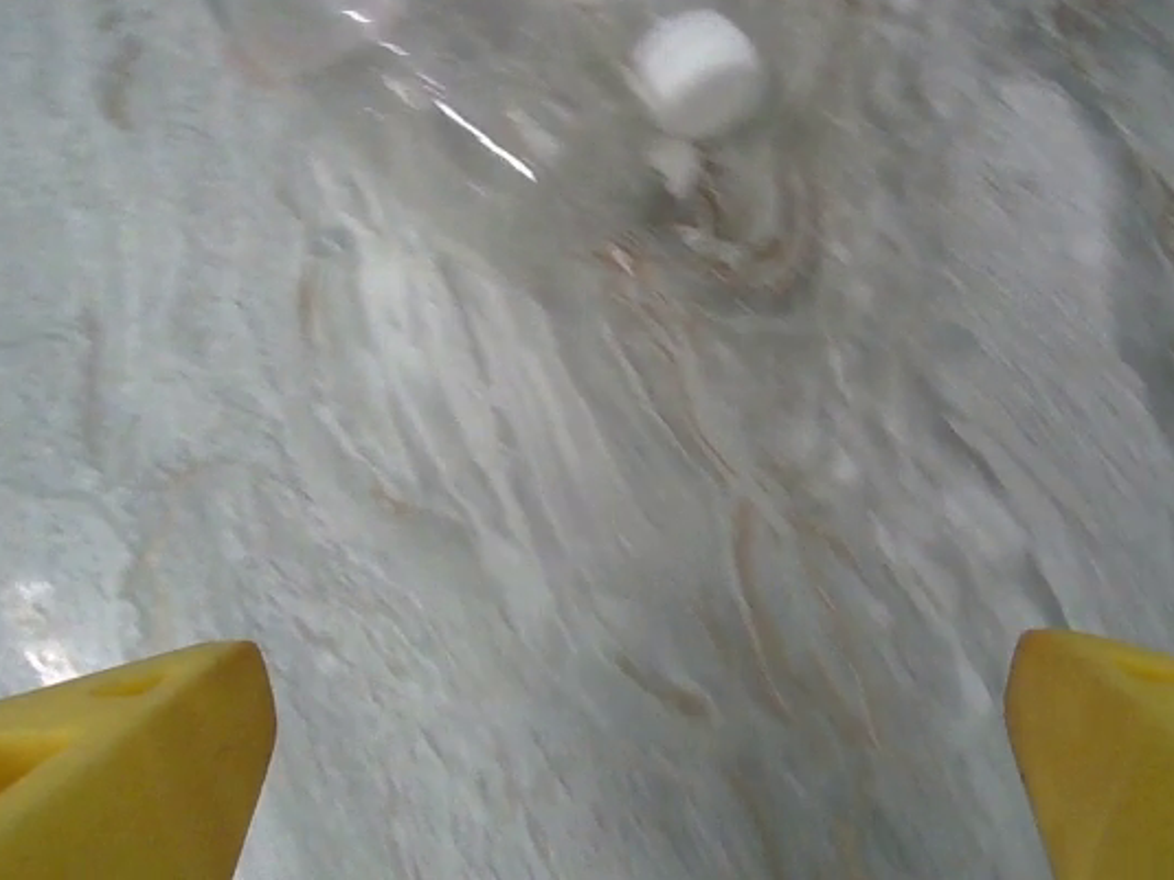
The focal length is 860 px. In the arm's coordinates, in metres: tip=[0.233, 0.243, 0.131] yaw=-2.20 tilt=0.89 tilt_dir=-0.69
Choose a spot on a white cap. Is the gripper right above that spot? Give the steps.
White cap: pixel (696, 66)
Going straight down, the gripper lands at: (607, 722)
Offset right in the picture ≈ 0.021 m
Offset up in the picture ≈ 0.150 m
Picture right, in the arm's axes = (cos(yaw), sin(yaw)) = (cos(-2.20), sin(-2.20)) = (-0.589, -0.808)
Picture up, in the arm's axes = (-sin(yaw), cos(yaw)) = (0.808, -0.589)
Move = offset right × picture right + offset up × picture up = 0.021 × (-0.589, -0.808) + 0.150 × (0.808, -0.589) = (0.109, -0.105) m
Goal = tip + move = (0.233, 0.243) + (0.109, -0.105) = (0.342, 0.138) m
Length of the move = √(0.109² + (-0.105)²) = 0.151 m
Lined up (within 0.02 m)? 0.151 ≥ 0.02, so no
